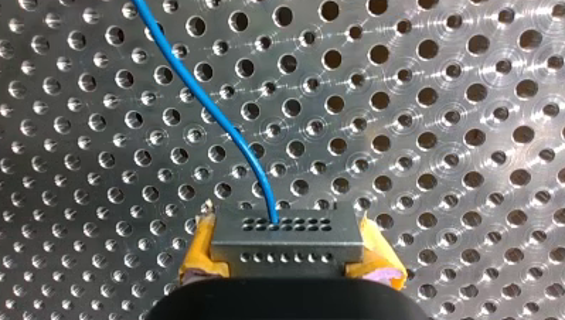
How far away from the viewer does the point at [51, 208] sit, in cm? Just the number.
23.8
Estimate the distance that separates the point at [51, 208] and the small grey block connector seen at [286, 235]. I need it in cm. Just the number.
17.4
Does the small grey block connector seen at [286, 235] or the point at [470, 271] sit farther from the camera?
point at [470, 271]
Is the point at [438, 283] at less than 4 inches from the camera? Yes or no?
no
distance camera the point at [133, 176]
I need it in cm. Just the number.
22.7
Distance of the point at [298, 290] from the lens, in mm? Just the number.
86
